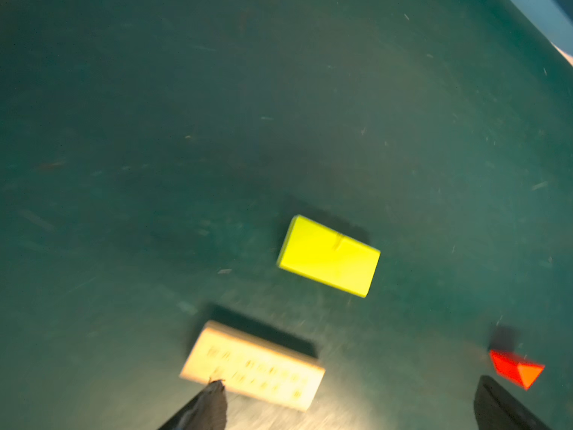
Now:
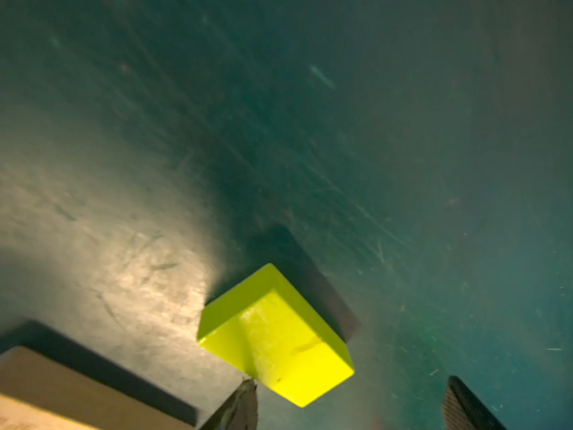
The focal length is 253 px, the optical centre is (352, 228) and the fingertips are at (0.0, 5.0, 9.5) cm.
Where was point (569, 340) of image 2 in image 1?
[544, 172]
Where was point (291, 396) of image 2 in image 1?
[352, 287]
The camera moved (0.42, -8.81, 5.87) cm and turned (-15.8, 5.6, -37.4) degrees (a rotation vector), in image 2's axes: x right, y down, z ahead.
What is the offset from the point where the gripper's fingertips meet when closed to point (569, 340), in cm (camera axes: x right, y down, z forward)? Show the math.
In image 1: (544, 172)
Lens distortion: small, but non-square pixels can throw off triangulation
Depth by eye ~ 21.7 cm
Right of the camera ~ 18.7 cm
Down from the camera ~ 9.0 cm
From the fingertips = (right, down, depth) - fingertips = (18.7, 9.0, 21.7) - (0.0, 5.0, 9.5) = (18.7, 4.0, 12.2) cm
Between the fingers? no
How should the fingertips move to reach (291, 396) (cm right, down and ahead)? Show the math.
In image 1: (352, 287)
Lens distortion: small
Corrected for the turn = (352, 287) rotated by (15.8, -5.6, 37.4) degrees = (315, 201)
Disparity in y = 201 - 396 = -195 px
Pixels from centre = 201 - 228 = -27 px
Depth = (focal length * move down - pixels from centre * move ahead) / disparity = (253 * (-8.81) - (-27) * 5.87) / (-195) = (-2228.93 - (-158.49)) / (-195) = -2070.44 / (-195) = 10.6 cm
Right of the camera ~ -2.5 cm
Down from the camera ~ 6.6 cm
From the fingertips = (right, down, depth) - fingertips = (-2.5, 6.6, 10.6) - (0.0, 5.0, 9.5) = (-2.5, 1.6, 1.1) cm
Between the fingers? no
